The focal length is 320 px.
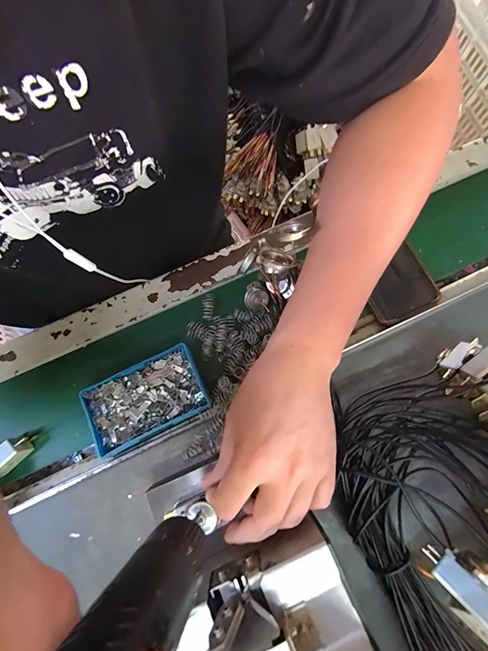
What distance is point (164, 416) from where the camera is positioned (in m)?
0.318

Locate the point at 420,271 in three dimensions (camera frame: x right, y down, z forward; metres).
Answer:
(0.196, -0.060, 0.352)

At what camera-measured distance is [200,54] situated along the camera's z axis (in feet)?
0.626

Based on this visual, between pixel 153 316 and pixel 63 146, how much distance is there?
0.186 m

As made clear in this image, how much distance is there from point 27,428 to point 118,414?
3.86 inches

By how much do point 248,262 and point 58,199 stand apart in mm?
150

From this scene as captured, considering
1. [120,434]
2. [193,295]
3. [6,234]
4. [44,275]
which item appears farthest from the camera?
[193,295]

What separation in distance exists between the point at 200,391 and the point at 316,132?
55.4cm

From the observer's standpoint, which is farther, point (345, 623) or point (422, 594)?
point (422, 594)

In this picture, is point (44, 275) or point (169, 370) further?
point (169, 370)

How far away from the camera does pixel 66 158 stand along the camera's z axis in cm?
20.6

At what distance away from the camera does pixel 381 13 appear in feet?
0.571

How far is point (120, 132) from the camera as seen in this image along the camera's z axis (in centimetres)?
21.3

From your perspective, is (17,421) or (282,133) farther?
(282,133)

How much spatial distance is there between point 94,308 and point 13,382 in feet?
0.372

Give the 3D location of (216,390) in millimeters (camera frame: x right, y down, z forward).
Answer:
(-28, 66, 325)

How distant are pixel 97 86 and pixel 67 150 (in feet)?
0.142

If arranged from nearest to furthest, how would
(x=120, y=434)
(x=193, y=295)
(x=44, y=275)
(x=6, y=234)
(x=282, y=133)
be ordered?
(x=6, y=234)
(x=44, y=275)
(x=120, y=434)
(x=193, y=295)
(x=282, y=133)

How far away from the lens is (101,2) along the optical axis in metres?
0.152

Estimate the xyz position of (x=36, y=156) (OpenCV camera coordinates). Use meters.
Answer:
(-0.129, -0.105, 0.196)

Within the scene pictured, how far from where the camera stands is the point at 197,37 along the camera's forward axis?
18.1cm

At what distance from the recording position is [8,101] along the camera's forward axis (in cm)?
17.0

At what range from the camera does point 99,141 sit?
0.688ft
